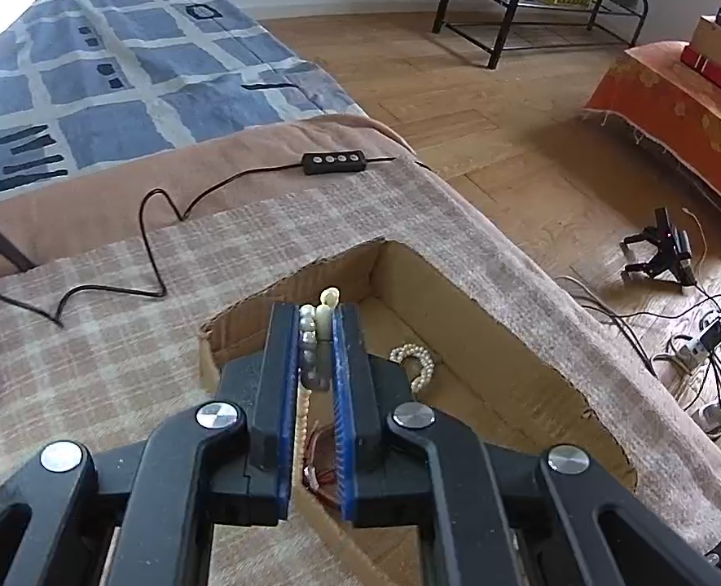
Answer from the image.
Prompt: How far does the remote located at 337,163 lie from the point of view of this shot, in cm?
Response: ~51.3 cm

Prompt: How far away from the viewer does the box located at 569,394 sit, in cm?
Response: ~32.2 cm

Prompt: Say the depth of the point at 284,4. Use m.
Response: ~1.557 m

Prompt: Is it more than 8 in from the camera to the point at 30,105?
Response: Yes

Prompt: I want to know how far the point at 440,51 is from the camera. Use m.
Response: ~1.674 m

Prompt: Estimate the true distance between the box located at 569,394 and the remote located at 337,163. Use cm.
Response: ~32.9 cm

